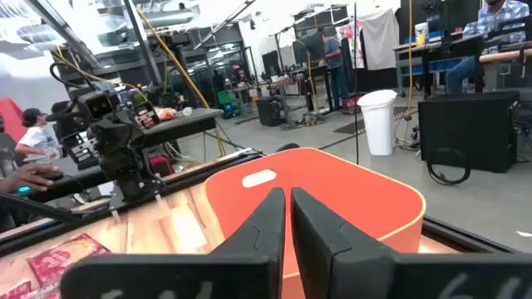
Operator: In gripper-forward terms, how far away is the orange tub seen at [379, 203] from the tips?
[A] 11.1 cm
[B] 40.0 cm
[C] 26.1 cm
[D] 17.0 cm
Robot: D
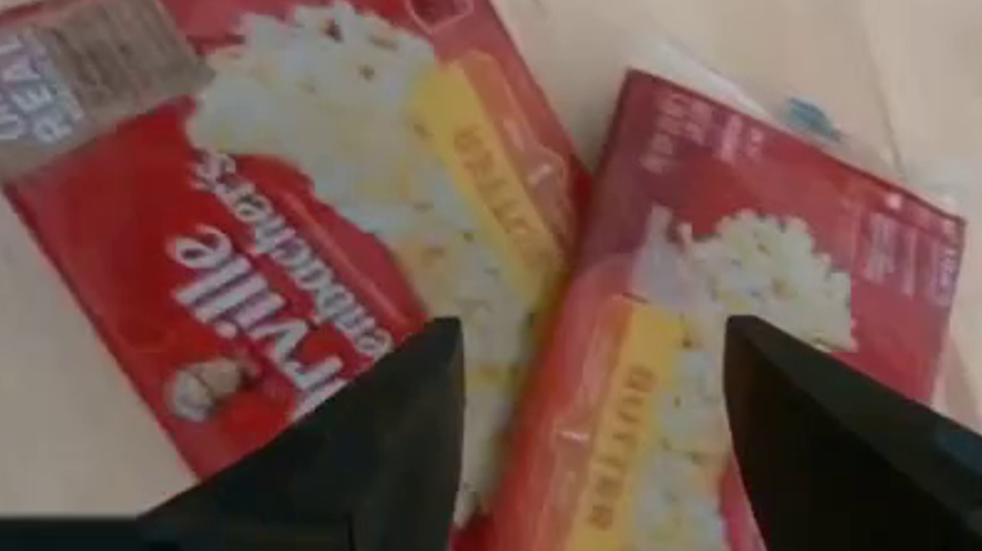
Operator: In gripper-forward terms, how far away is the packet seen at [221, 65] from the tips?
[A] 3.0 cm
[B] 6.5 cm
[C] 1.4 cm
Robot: B
